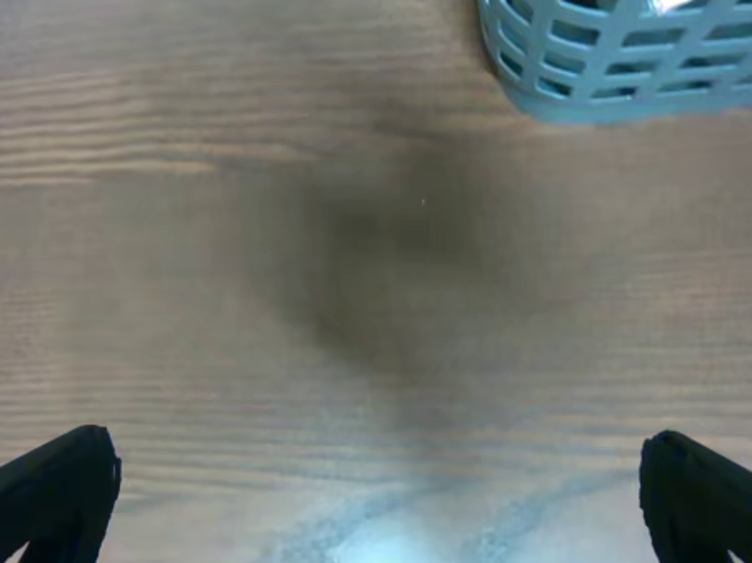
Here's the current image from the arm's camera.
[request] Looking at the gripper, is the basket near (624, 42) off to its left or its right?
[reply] Right
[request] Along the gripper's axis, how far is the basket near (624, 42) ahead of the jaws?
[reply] Approximately 166 mm
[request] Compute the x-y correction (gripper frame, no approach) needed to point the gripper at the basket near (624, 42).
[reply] 101 mm to the right; 58 mm up
